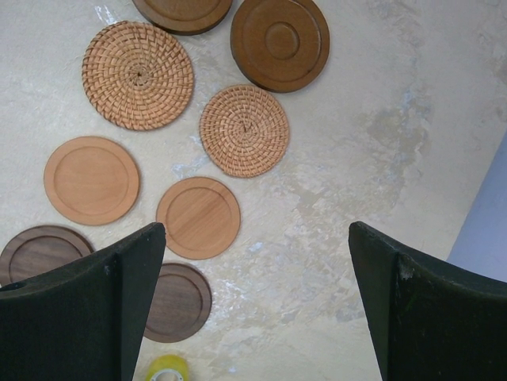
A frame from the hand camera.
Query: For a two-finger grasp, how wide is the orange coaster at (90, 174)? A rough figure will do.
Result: Roughly 9 cm
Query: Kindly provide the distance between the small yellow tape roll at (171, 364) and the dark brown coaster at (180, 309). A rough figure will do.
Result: Roughly 6 cm
